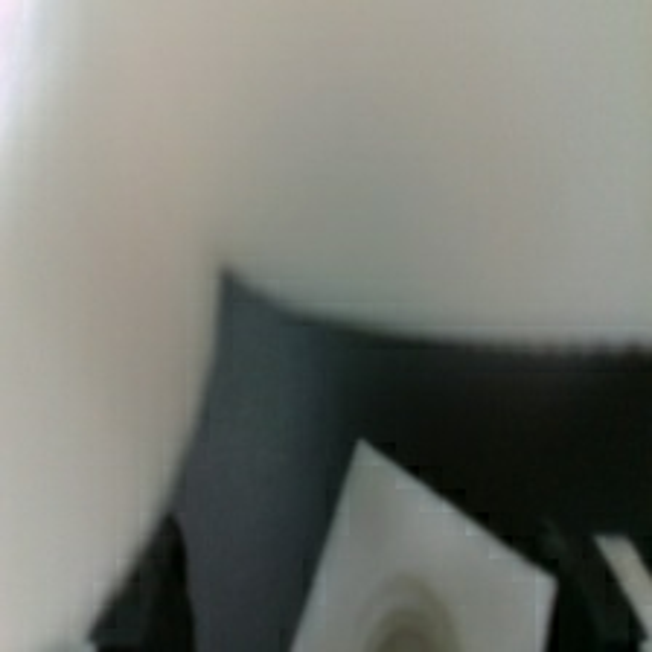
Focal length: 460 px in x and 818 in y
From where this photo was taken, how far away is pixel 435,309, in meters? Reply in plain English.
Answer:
In this image, the depth of pixel 435,309 is roughly 0.113m.
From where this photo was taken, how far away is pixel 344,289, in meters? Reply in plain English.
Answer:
In this image, the depth of pixel 344,289 is roughly 0.121m.
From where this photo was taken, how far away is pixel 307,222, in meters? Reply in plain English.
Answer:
In this image, the depth of pixel 307,222 is roughly 0.129m.
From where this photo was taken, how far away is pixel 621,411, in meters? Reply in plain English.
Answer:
In this image, the depth of pixel 621,411 is roughly 0.095m.
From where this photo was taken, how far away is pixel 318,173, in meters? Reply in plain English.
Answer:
In this image, the depth of pixel 318,173 is roughly 0.134m.
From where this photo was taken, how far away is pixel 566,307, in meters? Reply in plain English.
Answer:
In this image, the depth of pixel 566,307 is roughly 0.105m.
